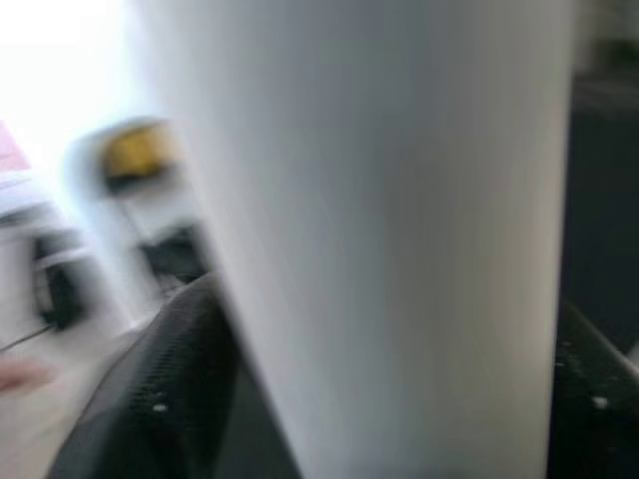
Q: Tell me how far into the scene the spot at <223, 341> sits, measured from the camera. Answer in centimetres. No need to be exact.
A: It's 7 centimetres away.
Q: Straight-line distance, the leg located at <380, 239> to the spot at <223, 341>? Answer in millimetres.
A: I get 33 millimetres.
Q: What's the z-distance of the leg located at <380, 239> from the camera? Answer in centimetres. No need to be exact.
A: It's about 5 centimetres away.
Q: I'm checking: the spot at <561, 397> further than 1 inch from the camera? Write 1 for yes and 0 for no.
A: 1
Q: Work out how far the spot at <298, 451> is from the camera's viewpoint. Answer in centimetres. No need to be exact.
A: Somewhere near 7 centimetres.
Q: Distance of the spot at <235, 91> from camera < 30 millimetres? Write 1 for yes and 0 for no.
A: 0
